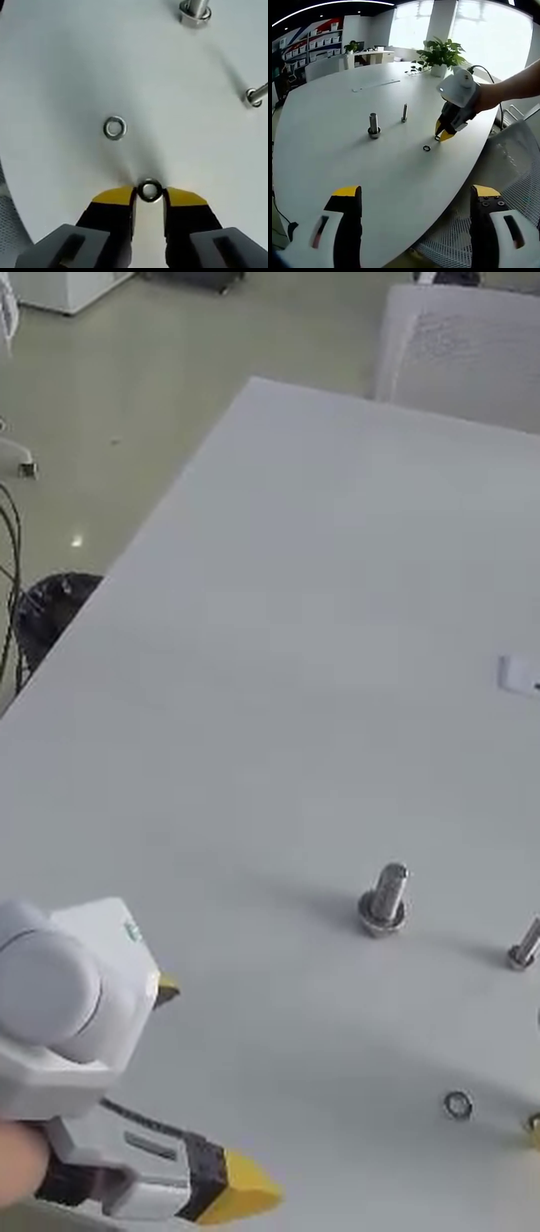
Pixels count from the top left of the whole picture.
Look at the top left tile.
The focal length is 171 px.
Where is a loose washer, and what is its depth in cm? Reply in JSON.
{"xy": [114, 127], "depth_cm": 13.4}
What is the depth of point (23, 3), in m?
0.189
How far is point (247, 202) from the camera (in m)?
0.115
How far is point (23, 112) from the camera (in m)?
0.138
